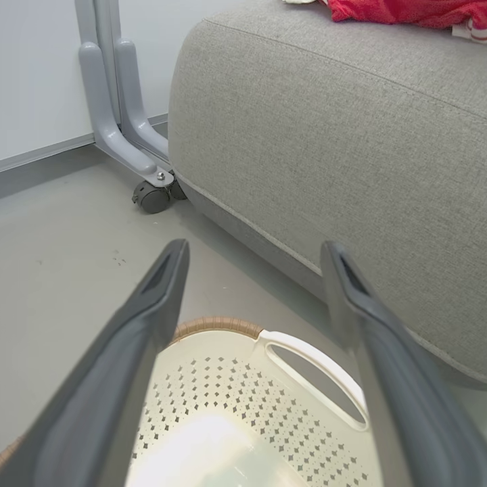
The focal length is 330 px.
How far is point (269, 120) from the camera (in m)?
0.35
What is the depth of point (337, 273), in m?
0.09
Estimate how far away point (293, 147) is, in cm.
34.1
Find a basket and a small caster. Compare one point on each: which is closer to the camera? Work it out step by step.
Basket: at (243, 428), depth: about 35.1 cm
Small caster: at (150, 198), depth: about 58.4 cm
Compare the depths: 35.1 < 58.4
Closer to the camera: basket
